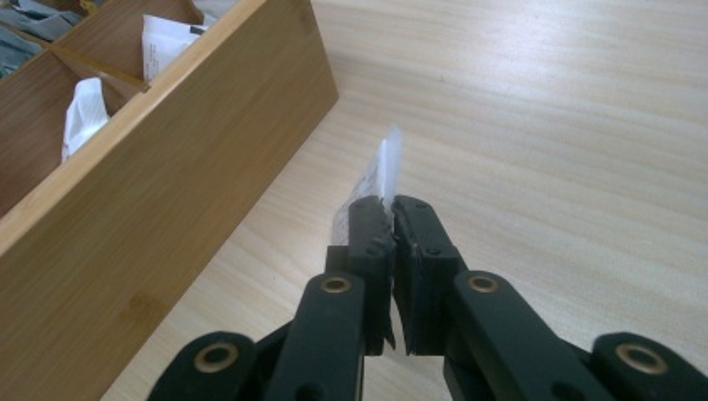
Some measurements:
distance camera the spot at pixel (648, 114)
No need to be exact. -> Approx. 7 inches.
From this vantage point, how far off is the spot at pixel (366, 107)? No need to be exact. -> Approx. 8 inches.
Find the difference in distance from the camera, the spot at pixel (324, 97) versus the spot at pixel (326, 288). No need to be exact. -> Approx. 5 inches.
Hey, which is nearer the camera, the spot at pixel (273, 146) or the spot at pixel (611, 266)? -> The spot at pixel (611, 266).
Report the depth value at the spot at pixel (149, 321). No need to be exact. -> Approx. 6 inches.
